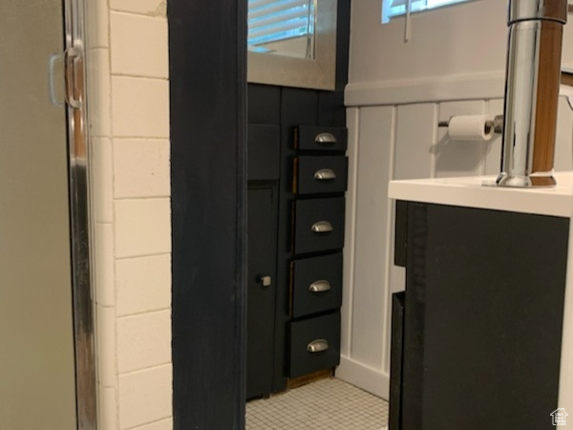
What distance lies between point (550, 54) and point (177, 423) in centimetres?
83

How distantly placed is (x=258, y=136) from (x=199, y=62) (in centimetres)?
83

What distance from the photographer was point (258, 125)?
179 centimetres

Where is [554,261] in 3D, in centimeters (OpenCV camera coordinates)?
(26, 5, 55)

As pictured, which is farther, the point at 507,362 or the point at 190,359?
the point at 190,359

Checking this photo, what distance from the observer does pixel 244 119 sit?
1027 mm

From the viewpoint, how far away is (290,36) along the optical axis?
2.00 meters

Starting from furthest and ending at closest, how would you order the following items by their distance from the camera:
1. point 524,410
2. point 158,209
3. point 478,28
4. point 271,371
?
point 271,371
point 478,28
point 158,209
point 524,410

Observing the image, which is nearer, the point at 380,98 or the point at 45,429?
the point at 45,429

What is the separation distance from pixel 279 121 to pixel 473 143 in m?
0.63

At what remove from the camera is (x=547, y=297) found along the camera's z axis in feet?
1.83

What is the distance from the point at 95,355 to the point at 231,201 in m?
0.35

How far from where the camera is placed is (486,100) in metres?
1.61

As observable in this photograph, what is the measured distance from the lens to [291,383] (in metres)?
2.04

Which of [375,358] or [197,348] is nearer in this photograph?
[197,348]

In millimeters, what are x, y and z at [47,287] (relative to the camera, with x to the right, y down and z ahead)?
(-395, 119, 924)

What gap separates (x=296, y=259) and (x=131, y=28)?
119 cm

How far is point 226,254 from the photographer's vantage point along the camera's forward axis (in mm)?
1026

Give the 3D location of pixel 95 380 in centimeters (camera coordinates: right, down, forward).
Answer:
(-31, 27, 92)

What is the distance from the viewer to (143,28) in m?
0.88

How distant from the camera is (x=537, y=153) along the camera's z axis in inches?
25.2

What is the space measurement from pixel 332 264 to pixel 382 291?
0.69ft

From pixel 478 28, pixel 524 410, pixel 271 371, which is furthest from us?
pixel 271 371
